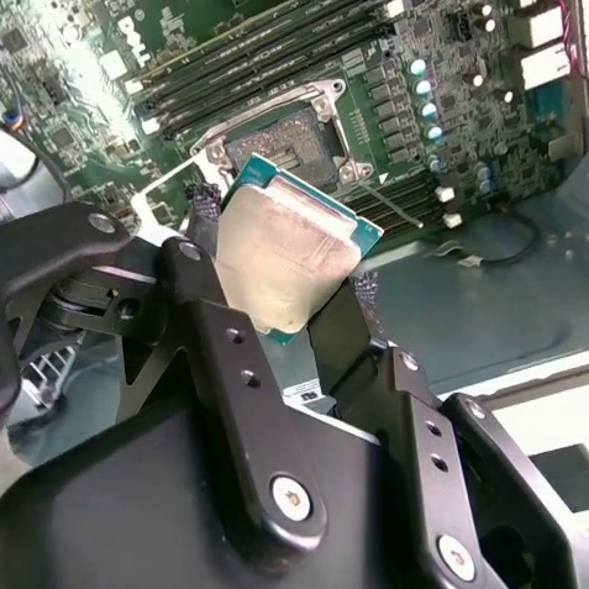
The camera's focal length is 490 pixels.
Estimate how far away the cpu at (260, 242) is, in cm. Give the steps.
Physical size ~ 4.2 cm
Edges: (219, 218), (336, 289)
Size in pixels = sqrt((336 - 219)**2 + (289 - 218)**2) = 137 px
Depth = focal length * physical size / size in pixels = 490 * 4.2 / 137 = 15.0 cm
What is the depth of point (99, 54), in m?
0.28
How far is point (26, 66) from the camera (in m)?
0.29
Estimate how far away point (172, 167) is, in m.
0.32
